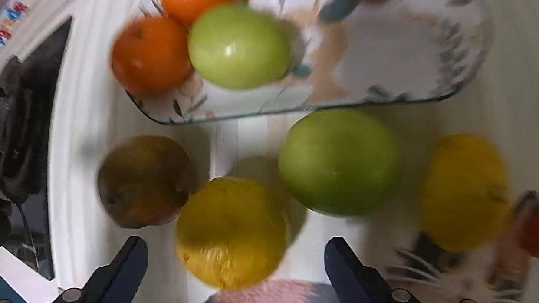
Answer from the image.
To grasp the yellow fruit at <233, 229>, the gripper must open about 5.5 cm.
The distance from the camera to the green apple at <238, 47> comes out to 12.7 cm.
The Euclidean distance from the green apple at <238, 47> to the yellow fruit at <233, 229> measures 9.0 cm.
